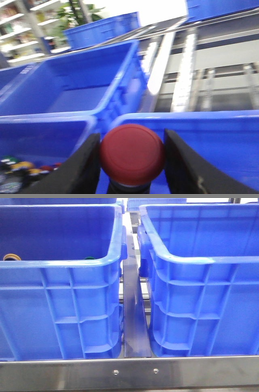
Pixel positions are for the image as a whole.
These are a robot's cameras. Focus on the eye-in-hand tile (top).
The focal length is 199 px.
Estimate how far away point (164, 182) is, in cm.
42.2
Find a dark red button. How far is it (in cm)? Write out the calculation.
Pixel: (132, 151)
Edges: (100, 155), (164, 155)
Span in pixels = 164 − 100 = 64 px
Actual span ≈ 3.1 cm
Depth = focal length × actual span ÷ span in pixels = 199 × 3.1 ÷ 64 = 9.6 cm
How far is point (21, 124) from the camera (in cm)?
51.1
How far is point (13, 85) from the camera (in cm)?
74.2
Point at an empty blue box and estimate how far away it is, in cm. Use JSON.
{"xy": [202, 116], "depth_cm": 31.9}
